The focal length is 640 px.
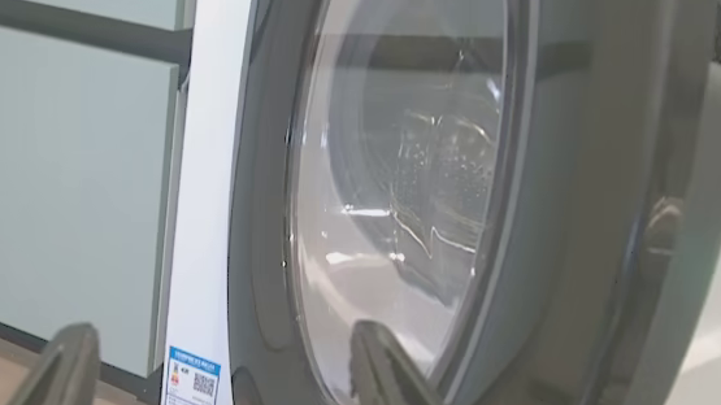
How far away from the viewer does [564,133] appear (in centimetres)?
14.3

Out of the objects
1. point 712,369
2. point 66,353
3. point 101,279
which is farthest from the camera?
point 101,279

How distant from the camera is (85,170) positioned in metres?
0.66

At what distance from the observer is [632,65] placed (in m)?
0.13

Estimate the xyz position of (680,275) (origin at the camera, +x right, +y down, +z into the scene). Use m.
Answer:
(0.061, 0.015, 0.137)

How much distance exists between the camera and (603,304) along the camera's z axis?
0.14m

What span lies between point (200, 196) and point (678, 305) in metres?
0.54

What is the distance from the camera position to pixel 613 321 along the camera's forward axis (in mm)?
136

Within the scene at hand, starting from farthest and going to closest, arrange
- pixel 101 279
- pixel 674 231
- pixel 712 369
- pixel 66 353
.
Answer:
pixel 101 279 > pixel 712 369 > pixel 674 231 > pixel 66 353

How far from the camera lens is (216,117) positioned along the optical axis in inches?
23.38

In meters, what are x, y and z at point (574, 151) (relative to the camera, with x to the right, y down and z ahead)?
(0.042, -0.010, 0.141)

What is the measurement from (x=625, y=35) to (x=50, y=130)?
0.64 metres

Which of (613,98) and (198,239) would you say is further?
(198,239)

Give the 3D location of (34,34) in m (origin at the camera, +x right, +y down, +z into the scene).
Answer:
(-0.324, -0.171, 0.614)

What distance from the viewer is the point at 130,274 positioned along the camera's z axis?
693mm

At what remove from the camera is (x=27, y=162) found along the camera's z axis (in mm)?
674

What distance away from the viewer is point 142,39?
59.2 centimetres

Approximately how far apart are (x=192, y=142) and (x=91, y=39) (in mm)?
142

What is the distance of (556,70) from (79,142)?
0.60m

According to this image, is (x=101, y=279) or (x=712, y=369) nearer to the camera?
(x=712, y=369)
